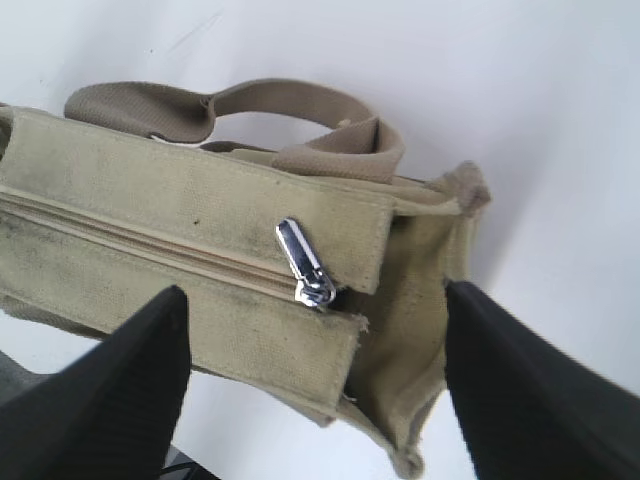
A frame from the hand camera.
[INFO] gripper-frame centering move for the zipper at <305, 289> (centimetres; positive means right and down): [-0.4, 3.2]
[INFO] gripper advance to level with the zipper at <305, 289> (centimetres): 6.6
